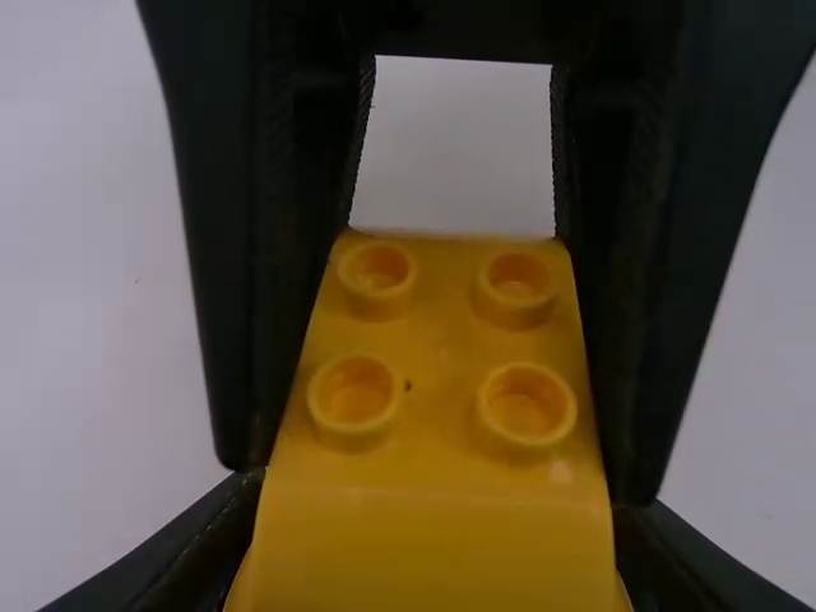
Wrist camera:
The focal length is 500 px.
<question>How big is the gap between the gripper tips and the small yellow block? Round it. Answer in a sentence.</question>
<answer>From the end effector fingertips to the small yellow block it is 0.04 meters.</answer>
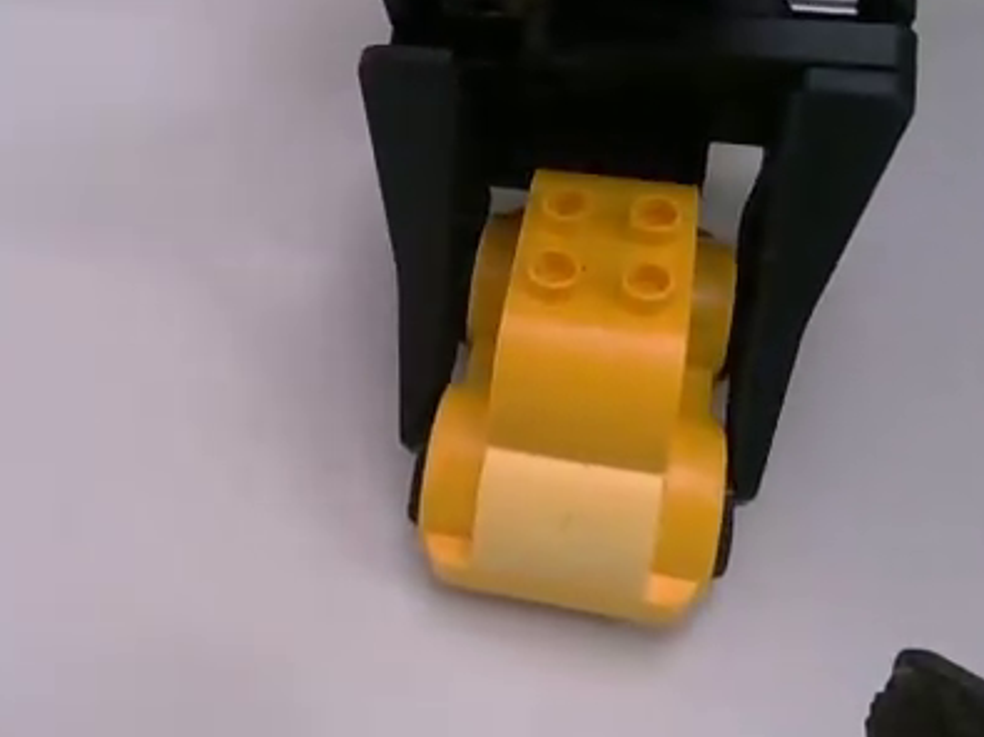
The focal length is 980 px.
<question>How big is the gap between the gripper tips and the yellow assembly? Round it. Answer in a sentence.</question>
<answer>From the end effector fingertips to the yellow assembly it is 0.09 meters.</answer>
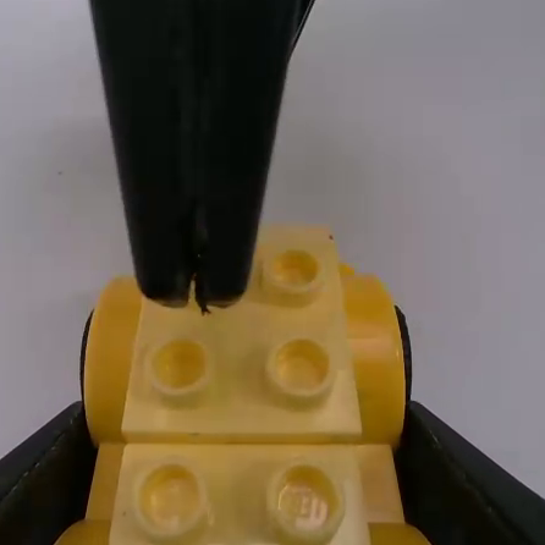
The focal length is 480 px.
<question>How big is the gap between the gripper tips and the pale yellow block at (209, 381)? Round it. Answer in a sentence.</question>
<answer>From the end effector fingertips to the pale yellow block at (209, 381) it is 0.04 meters.</answer>
